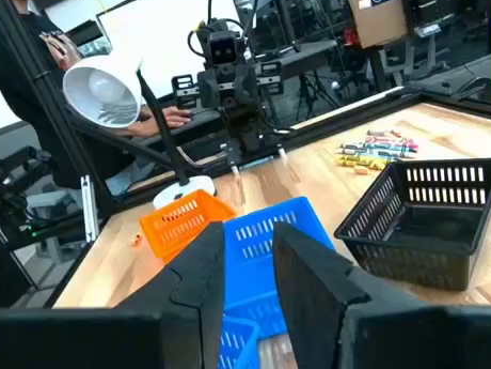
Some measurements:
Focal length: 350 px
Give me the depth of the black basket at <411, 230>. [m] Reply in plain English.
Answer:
Looking through the camera, the black basket at <411, 230> is about 0.372 metres away.
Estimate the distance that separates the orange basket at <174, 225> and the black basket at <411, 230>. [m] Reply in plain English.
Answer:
Taking depth into account, the orange basket at <174, 225> and the black basket at <411, 230> are 0.338 metres apart.
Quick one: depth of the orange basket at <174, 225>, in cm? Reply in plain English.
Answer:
The orange basket at <174, 225> appears at a camera distance of 55.8 centimetres.
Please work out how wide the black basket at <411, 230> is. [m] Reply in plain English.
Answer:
For the black basket at <411, 230>, the width is 0.117 metres.
